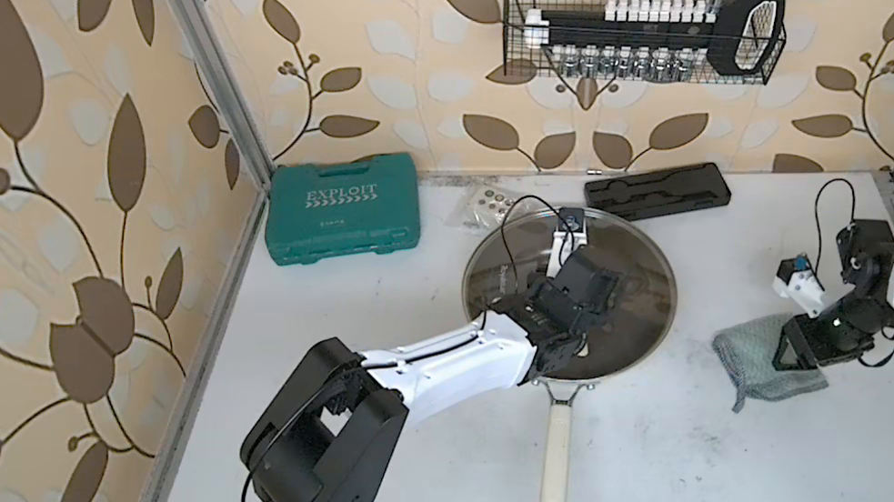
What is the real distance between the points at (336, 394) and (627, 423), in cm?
50.9
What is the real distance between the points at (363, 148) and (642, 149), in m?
0.510
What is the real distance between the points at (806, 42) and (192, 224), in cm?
99.5
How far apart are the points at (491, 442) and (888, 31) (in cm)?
86.3
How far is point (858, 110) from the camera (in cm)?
115.7
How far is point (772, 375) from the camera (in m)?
0.948
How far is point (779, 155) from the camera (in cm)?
123.3
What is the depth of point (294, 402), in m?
0.501
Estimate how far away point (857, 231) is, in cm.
81.6
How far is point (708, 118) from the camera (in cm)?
117.2
